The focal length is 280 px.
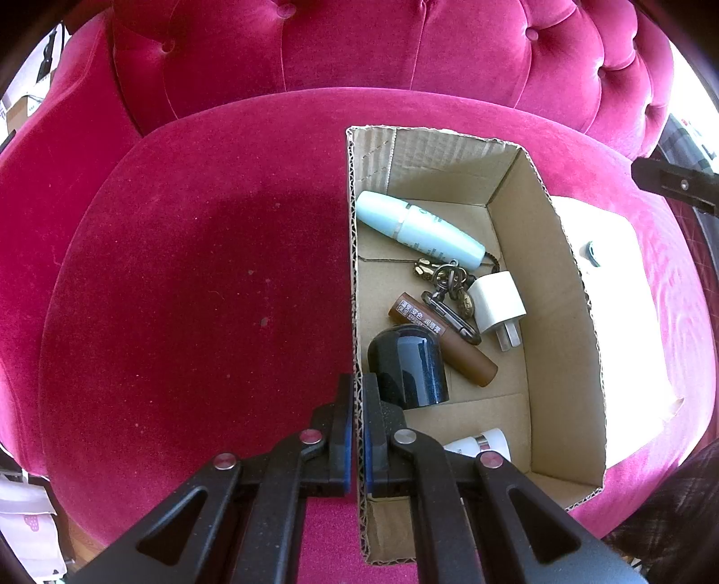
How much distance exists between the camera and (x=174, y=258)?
18.7 centimetres

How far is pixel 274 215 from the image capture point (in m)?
0.201

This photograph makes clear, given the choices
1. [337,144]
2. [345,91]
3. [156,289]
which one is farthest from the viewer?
[345,91]

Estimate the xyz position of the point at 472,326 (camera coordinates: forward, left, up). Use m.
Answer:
(0.164, -0.074, -0.010)

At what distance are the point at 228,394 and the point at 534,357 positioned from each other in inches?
7.65

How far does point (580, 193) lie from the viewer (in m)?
0.223

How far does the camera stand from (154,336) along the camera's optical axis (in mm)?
164

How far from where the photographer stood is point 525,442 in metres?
0.145

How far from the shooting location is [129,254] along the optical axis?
0.190 metres

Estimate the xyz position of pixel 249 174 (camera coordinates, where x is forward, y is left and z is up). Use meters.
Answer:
(0.219, 0.096, 0.125)

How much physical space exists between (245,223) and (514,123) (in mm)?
358

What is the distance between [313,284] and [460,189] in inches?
5.11

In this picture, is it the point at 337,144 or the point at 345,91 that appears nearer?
the point at 337,144

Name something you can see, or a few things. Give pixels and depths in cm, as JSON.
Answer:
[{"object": "seat", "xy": [202, 270], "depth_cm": 18.3}, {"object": "pale blue bottle", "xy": [418, 227], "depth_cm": 16.8}, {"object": "white plug adapter", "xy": [497, 303], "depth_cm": 15.0}, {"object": "cardboard box", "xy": [557, 288], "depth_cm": 12.7}, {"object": "white bottle", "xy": [481, 443], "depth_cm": 12.8}, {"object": "brown tube", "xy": [450, 346], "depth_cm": 15.1}]

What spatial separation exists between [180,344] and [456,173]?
8.91 inches

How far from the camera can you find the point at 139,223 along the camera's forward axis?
20.3 cm

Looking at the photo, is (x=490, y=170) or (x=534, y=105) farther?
(x=534, y=105)

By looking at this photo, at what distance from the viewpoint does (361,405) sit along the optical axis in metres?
0.094
